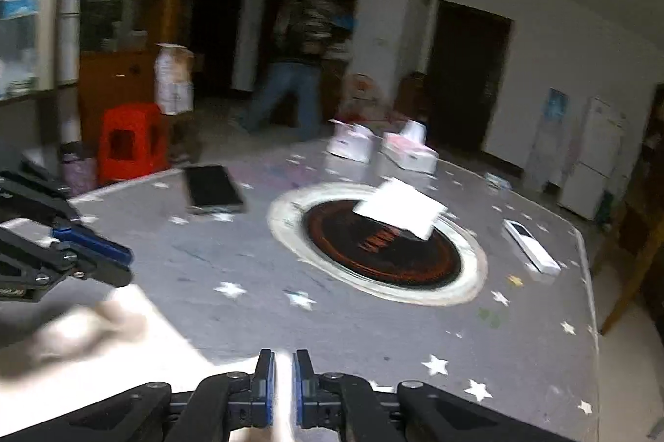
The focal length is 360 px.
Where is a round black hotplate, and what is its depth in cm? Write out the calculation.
Position in the image: (375, 251)
Opposite edges: (302, 217), (459, 274)
Apparent size = √((459 − 302)² + (274 − 217)²) = 167 px
Physical size ≈ 22.7 cm
Depth = focal length × physical size / apparent size = 360 × 22.7 / 167 = 48.9 cm
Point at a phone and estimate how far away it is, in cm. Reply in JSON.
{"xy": [213, 191], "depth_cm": 50.9}
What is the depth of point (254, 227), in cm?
45.7
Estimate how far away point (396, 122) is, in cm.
322.3
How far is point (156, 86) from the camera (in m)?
2.00
